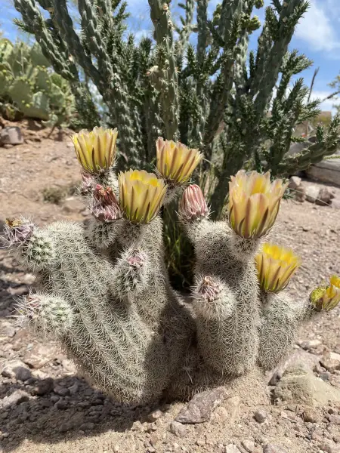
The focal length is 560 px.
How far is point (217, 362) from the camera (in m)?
0.675
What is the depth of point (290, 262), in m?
0.659
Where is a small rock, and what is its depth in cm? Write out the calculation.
Pixel: (202, 406)
Edges: (179, 421), (225, 389)
Apparent span = √((225 − 179)² + (421 − 389)²) = 56 px
Actual span ≈ 6.6 cm
Distance = focal length × actual span ÷ apparent span = 560 × 6.6 ÷ 56 = 66.0 cm
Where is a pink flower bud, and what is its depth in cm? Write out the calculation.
Pixel: (193, 204)
Edges: (192, 220), (193, 184)
Apparent span = √((193 − 192)² + (220 − 184)²) = 36 px
Actual span ≈ 4.2 cm
Distance = focal length × actual span ÷ apparent span = 560 × 4.2 ÷ 36 = 65.3 cm
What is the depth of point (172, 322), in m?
0.710
